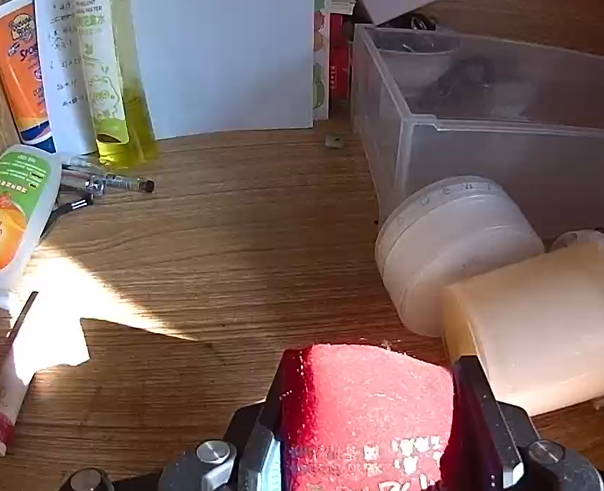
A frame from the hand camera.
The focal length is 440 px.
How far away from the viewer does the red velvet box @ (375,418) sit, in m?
0.087 m.

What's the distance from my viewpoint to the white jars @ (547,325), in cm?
11.7 cm.

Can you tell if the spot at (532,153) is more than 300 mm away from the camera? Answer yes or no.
No.

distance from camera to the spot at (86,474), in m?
0.072 m.

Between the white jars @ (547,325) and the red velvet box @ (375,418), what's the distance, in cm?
6.7 cm.

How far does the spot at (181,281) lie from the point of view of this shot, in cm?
21.5 cm.

